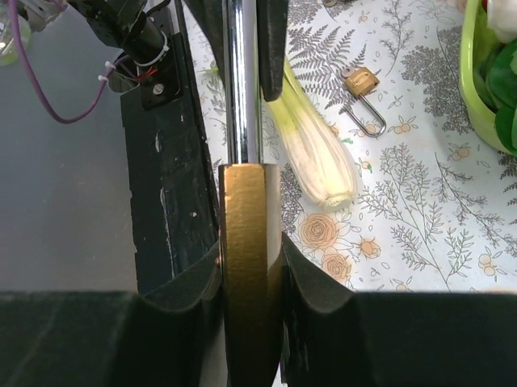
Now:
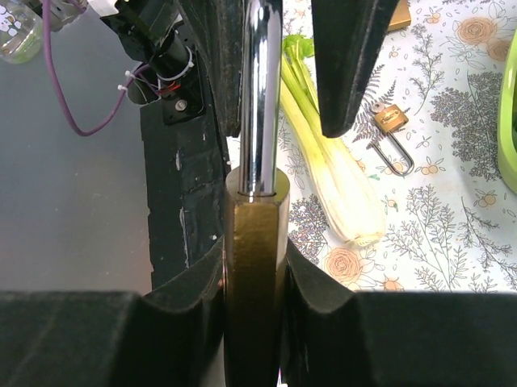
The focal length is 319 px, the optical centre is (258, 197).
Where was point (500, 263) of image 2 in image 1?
[475, 214]
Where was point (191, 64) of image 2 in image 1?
[167, 48]
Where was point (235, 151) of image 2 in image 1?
[211, 129]
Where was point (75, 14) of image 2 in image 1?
[57, 13]
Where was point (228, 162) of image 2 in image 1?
[206, 141]
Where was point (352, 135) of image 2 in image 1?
[325, 102]
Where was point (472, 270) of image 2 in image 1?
[448, 224]
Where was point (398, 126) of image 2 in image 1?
[369, 88]
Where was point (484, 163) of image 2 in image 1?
[456, 117]
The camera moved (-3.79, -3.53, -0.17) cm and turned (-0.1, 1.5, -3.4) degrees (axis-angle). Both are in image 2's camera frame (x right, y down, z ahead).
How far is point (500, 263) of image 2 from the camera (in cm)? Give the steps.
In image 1: (475, 214)
Lens distortion: small
With the camera's turn undone = (475, 214) rotated by (0.1, -1.5, 3.4) degrees = (462, 226)
Disparity in x = 462 - 500 = -38 px
Pixels from centre = 462 - 258 = 204 px
Depth = (focal length * move right - pixels from centre * move ahead) / disparity = (319 * (-3.79) - 204 * (-0.17)) / (-38) = (-1209.01 - (-34.68)) / (-38) = -1174.33 / (-38) = 30.9 cm
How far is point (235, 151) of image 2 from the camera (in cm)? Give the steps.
In image 1: (211, 129)
Lens distortion: small
With the camera's turn undone = (211, 129) rotated by (0.1, -1.5, 3.4) degrees = (207, 125)
Disparity in x = 207 - 235 = -28 px
Pixels from centre = 207 - 258 = -51 px
Depth = (focal length * move right - pixels from centre * move ahead) / disparity = (319 * (-3.79) - (-51) * (-0.17)) / (-28) = (-1209.01 - 8.67) / (-28) = -1217.68 / (-28) = 43.5 cm
